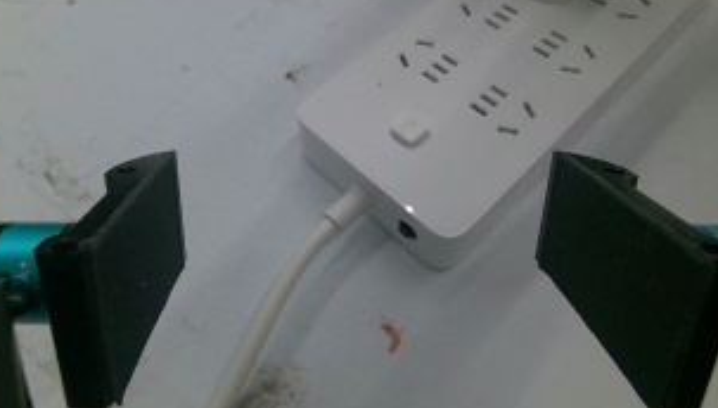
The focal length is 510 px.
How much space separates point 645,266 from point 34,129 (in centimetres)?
26.7

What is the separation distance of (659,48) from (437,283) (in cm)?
15.2

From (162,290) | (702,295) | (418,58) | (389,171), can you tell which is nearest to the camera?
(702,295)

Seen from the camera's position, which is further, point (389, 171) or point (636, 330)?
point (389, 171)

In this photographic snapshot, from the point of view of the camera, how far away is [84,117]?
246mm

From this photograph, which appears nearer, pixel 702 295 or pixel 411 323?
pixel 702 295

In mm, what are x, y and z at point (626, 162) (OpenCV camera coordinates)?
(113, -18, 228)

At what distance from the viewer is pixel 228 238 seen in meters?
0.213

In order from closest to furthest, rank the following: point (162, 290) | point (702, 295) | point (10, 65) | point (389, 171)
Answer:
point (702, 295)
point (162, 290)
point (389, 171)
point (10, 65)

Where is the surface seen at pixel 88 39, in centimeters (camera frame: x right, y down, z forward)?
(-15.4, -9.4, 27.4)

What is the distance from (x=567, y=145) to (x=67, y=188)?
22.1cm

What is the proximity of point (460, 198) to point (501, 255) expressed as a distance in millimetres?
36

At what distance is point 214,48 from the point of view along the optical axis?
0.877ft

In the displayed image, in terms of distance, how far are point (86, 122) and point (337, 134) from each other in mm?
136

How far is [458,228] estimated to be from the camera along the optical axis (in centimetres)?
18.2

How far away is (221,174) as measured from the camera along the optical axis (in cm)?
22.9

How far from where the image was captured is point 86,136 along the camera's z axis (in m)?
0.241

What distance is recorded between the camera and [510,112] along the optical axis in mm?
206

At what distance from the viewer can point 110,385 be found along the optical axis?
0.240ft

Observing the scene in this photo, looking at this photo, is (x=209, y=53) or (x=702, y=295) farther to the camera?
(x=209, y=53)

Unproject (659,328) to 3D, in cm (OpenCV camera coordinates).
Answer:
(4.4, 1.8, 8.0)

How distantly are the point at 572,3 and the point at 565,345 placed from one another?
14.9cm

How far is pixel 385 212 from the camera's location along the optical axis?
0.200 metres
